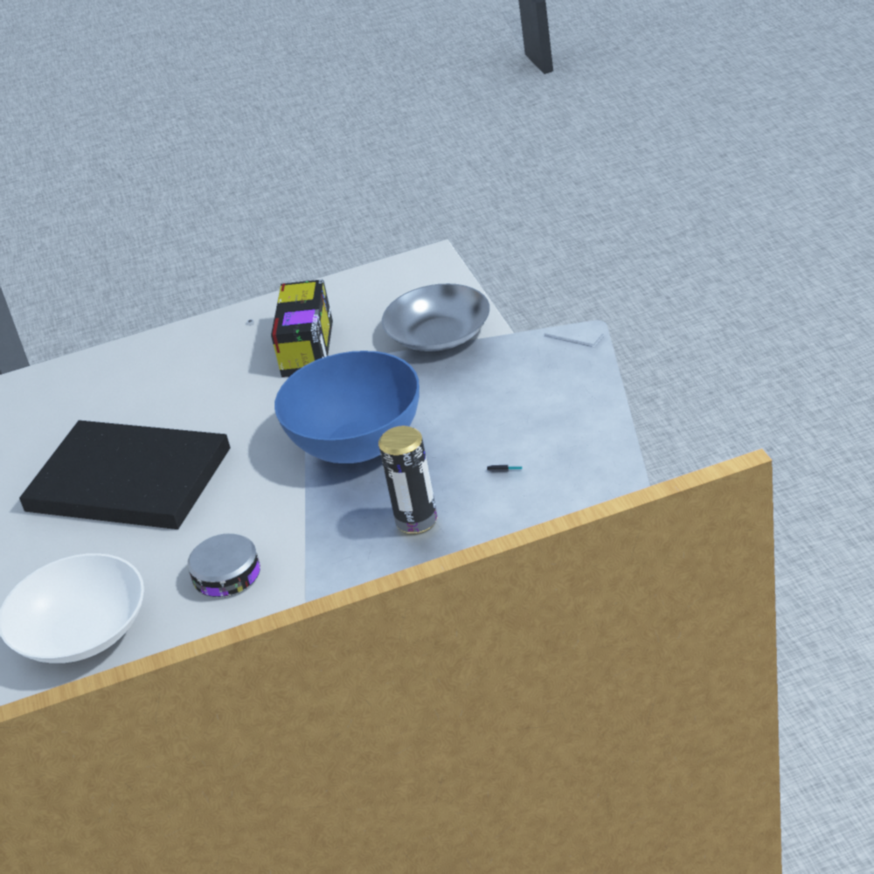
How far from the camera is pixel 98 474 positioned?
215.0cm

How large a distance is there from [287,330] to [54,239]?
232.5cm

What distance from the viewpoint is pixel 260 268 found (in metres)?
4.122

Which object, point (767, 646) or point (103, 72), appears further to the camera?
point (103, 72)

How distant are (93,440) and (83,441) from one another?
0.049 ft

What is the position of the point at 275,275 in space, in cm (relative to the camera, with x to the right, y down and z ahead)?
(-40.6, -40.6, 408.5)

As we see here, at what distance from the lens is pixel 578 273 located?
389.2cm

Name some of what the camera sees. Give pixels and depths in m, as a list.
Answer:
- bowl (72, 607): 1.982 m

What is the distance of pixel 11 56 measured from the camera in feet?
17.813

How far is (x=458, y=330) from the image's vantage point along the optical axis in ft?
7.639

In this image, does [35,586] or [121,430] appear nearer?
[35,586]

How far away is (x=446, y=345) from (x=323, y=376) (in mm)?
182

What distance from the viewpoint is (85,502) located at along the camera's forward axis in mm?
2107

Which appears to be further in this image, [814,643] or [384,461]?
[814,643]

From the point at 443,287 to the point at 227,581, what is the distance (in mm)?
636

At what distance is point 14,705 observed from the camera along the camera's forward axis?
141.7cm

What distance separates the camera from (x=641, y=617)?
1.589m

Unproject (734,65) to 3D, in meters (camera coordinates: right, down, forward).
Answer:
(0.846, -1.058, 4.619)
